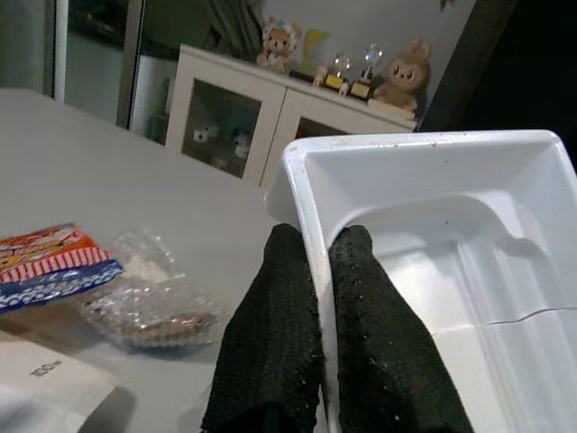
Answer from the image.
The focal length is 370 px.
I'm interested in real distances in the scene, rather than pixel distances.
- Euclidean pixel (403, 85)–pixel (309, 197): 119.4 centimetres
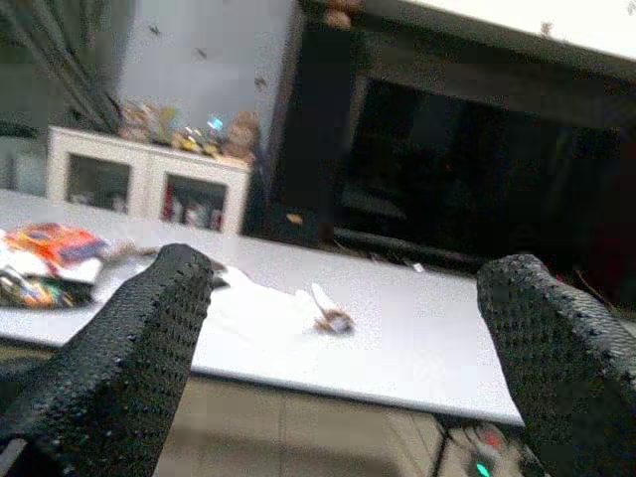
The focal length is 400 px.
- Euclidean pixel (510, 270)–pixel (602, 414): 3.5 centimetres
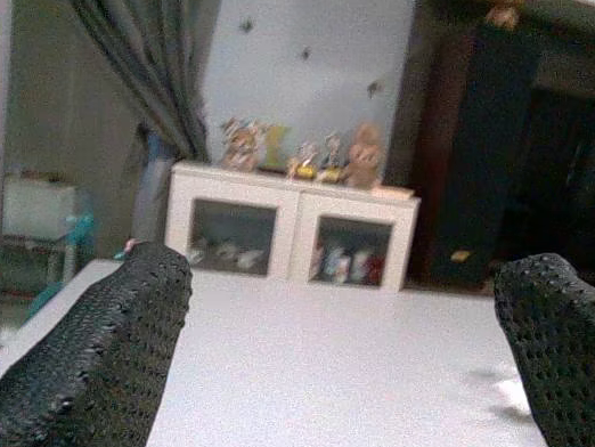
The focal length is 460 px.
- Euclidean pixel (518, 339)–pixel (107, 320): 7.6 centimetres
